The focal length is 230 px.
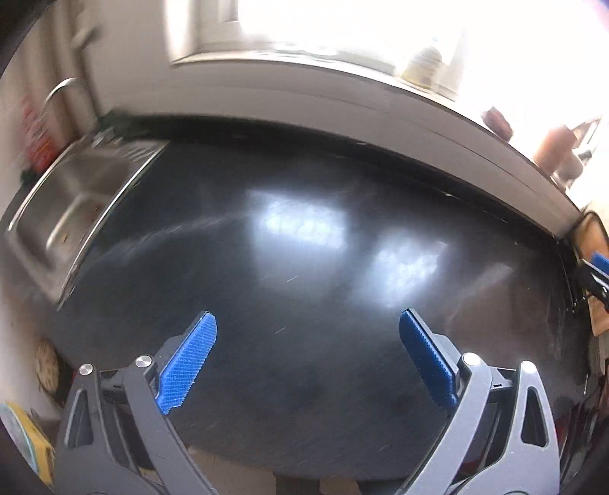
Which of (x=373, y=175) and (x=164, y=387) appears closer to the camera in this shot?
(x=164, y=387)

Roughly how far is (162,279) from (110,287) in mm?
90

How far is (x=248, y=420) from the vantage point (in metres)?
0.187

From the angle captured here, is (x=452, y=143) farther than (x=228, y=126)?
No

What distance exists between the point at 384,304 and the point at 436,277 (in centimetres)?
10.7

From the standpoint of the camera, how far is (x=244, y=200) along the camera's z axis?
343 millimetres

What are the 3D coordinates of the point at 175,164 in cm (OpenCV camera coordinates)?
(-24.6, -15.8, 37.4)

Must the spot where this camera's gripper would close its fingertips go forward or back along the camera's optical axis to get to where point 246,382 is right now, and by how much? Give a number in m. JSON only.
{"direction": "forward", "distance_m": 0.080}

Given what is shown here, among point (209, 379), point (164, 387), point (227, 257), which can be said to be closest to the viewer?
point (164, 387)

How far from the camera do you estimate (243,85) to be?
13.76 inches

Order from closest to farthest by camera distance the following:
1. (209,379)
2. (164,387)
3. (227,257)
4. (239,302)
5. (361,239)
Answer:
1. (164,387)
2. (209,379)
3. (239,302)
4. (227,257)
5. (361,239)

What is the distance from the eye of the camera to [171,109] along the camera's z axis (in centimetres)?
40.1

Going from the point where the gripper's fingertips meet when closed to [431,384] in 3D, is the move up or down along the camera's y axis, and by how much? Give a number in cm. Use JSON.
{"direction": "down", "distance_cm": 2.1}

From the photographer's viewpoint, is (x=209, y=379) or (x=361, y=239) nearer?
(x=209, y=379)

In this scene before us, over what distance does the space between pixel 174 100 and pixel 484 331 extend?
74.1 centimetres

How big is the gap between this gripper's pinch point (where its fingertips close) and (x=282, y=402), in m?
0.148

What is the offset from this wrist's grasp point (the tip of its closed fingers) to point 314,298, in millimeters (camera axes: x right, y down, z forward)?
(12, 26, 144)

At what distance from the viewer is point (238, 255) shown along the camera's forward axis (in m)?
0.291

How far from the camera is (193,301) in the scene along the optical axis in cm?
24.9

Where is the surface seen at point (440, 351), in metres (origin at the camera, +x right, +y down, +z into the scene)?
(0.054, 0.041, 0.075)

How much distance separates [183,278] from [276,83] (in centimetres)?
35.6

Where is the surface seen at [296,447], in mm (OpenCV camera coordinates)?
(-8, 208, 177)

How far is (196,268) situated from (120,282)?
120 mm

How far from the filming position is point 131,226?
290mm

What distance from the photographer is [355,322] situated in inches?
10.37

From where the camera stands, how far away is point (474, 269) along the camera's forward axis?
332 millimetres

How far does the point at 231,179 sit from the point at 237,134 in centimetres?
14.2
